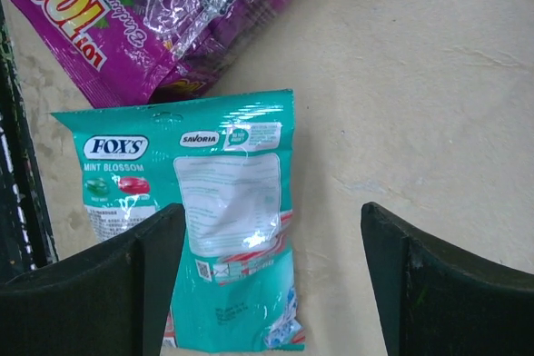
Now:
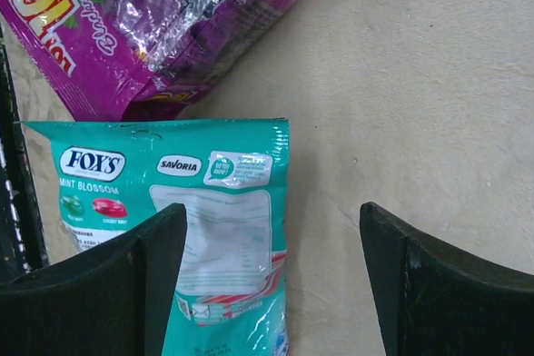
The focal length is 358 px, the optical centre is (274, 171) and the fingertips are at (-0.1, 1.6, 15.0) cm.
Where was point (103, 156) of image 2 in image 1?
[126, 140]
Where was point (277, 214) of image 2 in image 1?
[285, 175]
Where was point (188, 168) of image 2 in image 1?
[208, 140]
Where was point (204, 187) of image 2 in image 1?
[223, 153]
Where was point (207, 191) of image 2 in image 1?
[226, 157]
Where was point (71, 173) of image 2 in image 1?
[96, 158]
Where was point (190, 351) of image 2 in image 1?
[210, 313]
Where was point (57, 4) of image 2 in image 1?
[88, 10]
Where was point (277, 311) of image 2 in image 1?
[287, 267]
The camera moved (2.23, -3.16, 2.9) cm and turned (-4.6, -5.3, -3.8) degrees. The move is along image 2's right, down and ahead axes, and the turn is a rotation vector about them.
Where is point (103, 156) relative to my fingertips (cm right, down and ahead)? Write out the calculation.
In image 1: (126, 140)
Lens distortion: small
Without the rotation = (126, 140) rotated by (4.6, 5.3, 3.8) degrees = (165, 104)
Shift in x = 165 - 103 = 62 px
Pixels from centre = 165 - 274 = -109 px
Depth = (focal length * move right - pixels from centre * move ahead) / shift = (358 * 2.23 - (-109) * 2.9) / 62 = (798.34 - (-316.1)) / 62 = 1114.44 / 62 = 18.0 cm
Right of the camera: about -8.7 cm
Down from the camera: about -0.8 cm
From the fingertips = (right, down, depth) - fingertips = (-8.7, -0.8, 18.0) - (-0.1, 1.6, 15.0) = (-8.6, -2.4, 3.0) cm
Would the fingertips close on that exact spot? no
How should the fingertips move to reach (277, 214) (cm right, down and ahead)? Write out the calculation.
In image 1: (285, 175)
Lens distortion: small
Without the rotation = (285, 175) rotated by (4.6, 5.3, 3.8) degrees = (319, 148)
Shift in y = 148 - 214 = -66 px
Pixels from centre = 148 - 171 = -23 px
Depth = (focal length * move down - pixels from centre * move ahead) / shift = (358 * (-3.16) - (-23) * 2.9) / (-66) = (-1131.28 - (-66.7)) / (-66) = -1064.58 / (-66) = 16.1 cm
Right of the camera = (x - centre x) * depth / focal length = (277 - 274) * 16.1 / 358 = 0.1 cm
Down from the camera = (y - centre y) * depth / focal length = (214 - 171) * 16.1 / 358 = 1.9 cm
From the fingertips = (right, down, depth) - fingertips = (0.1, 1.9, 16.1) - (-0.1, 1.6, 15.0) = (0.2, 0.3, 1.1) cm
Would the fingertips close on that exact spot? maybe
